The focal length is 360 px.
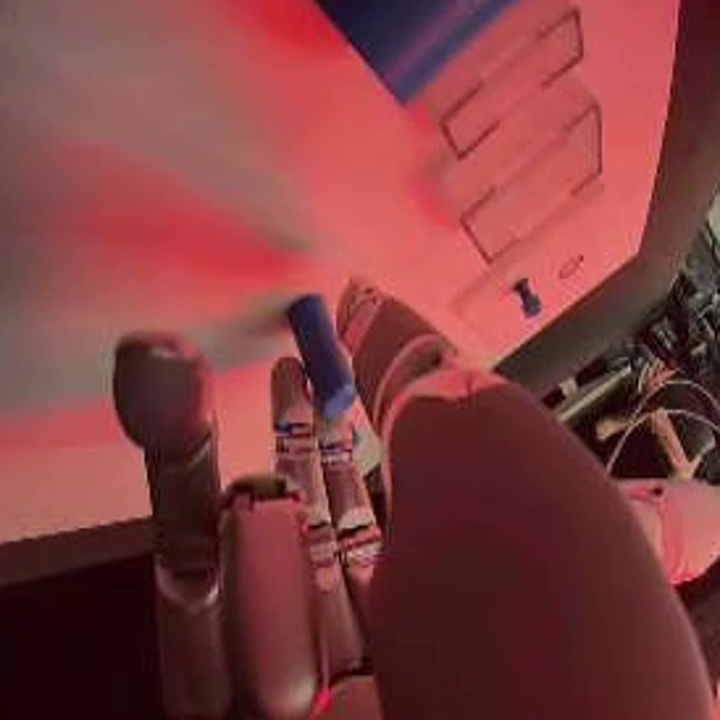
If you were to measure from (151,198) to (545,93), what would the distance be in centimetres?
12.8

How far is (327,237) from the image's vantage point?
138 mm

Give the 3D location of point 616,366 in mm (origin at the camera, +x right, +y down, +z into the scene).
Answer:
(1172, -27, 1366)

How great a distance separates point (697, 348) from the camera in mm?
472

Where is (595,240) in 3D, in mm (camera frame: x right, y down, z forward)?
(169, -80, 225)

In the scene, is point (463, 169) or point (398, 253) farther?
point (398, 253)

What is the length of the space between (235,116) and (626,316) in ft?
1.944

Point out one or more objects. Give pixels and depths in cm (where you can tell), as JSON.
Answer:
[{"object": "board", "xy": [122, 227]}, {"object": "peg", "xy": [319, 353], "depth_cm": 13.5}]

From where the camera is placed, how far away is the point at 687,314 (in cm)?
47.6

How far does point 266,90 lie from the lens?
9.0 cm

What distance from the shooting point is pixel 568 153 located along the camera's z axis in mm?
124

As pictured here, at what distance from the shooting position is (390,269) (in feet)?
0.553

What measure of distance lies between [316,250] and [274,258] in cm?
1.7

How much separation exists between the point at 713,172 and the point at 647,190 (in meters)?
0.118

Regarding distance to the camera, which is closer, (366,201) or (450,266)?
(366,201)

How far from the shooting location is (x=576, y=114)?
0.108 metres

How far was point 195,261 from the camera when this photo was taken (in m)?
0.116

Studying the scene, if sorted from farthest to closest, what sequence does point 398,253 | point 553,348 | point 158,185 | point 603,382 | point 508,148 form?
point 603,382, point 553,348, point 398,253, point 508,148, point 158,185
